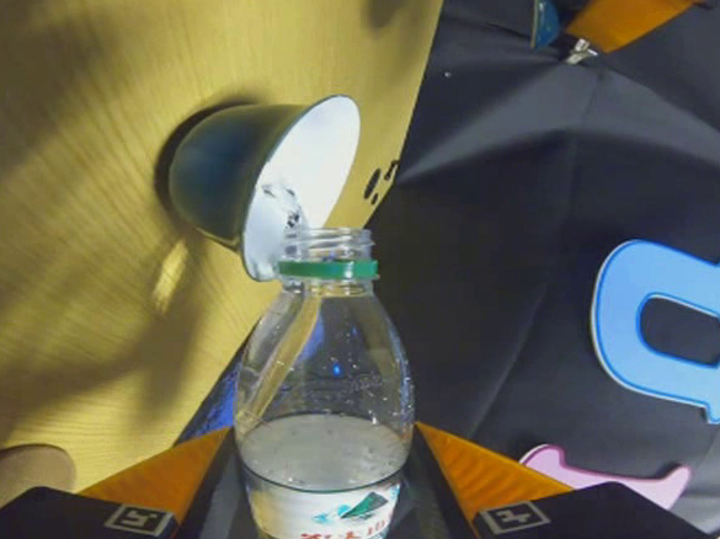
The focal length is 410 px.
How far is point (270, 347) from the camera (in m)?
0.120
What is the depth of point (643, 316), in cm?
48.4
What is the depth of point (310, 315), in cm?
11.8
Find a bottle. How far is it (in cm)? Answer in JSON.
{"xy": [324, 391], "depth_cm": 11.4}
